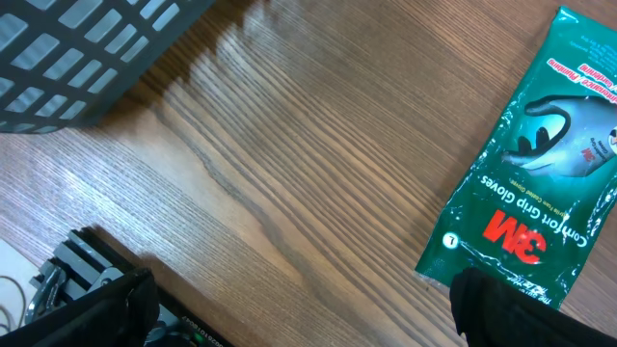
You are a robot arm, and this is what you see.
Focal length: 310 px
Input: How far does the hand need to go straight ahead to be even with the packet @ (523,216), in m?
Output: 0.169
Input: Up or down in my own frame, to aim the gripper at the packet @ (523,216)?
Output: down
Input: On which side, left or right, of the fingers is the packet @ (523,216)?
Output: right
